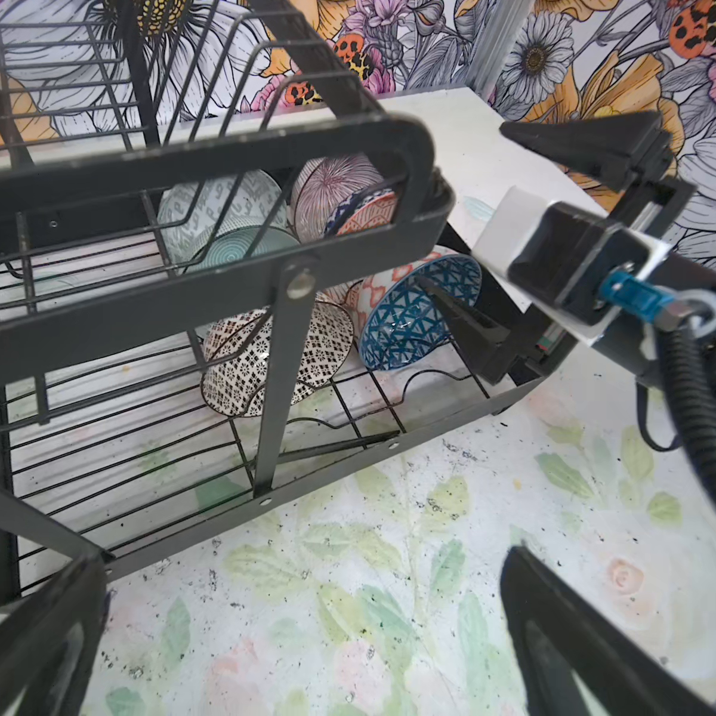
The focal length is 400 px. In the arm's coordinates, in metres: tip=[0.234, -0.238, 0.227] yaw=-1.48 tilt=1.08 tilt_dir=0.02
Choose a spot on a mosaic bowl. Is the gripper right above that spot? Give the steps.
Mosaic bowl: at (401, 329)
Going straight down, the gripper lands at: (258, 623)
Offset right in the picture ≈ 0.104 m
Offset up in the picture ≈ 0.190 m
Picture right, in the arm's axes = (cos(yaw), sin(yaw)) = (cos(-1.48), sin(-1.48)) = (0.091, -0.996)
Picture up, in the arm's axes = (-sin(yaw), cos(yaw)) = (0.996, 0.091)
Move = offset right × picture right + offset up × picture up = 0.104 × (0.091, -0.996) + 0.190 × (0.996, 0.091) = (0.199, -0.086) m
Target = tip + move = (0.234, -0.238) + (0.199, -0.086) = (0.433, -0.324) m
Distance to move = √(0.199² + (-0.086)²) = 0.217 m
Lined up (within 0.02 m)? 0.217 ≥ 0.02, so no
